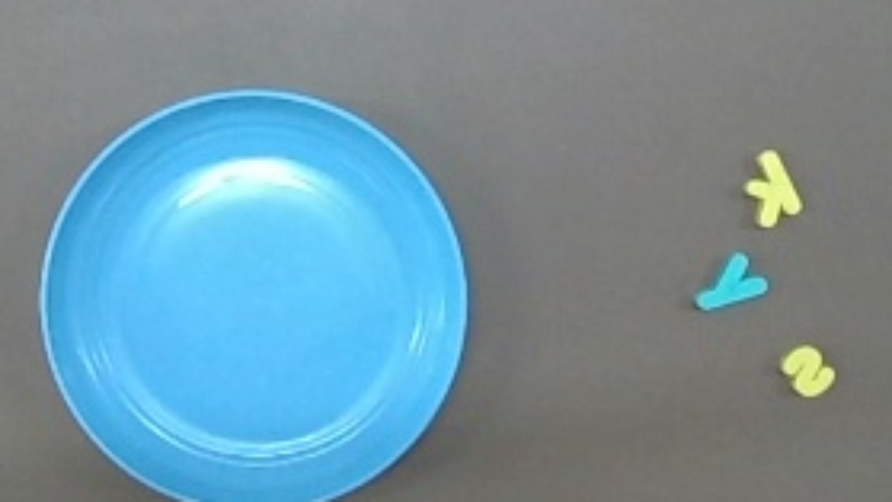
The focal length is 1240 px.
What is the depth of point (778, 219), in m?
0.599
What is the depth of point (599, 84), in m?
0.597
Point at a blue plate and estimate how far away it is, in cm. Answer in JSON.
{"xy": [250, 276], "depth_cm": 59.3}
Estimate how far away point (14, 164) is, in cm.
59.6
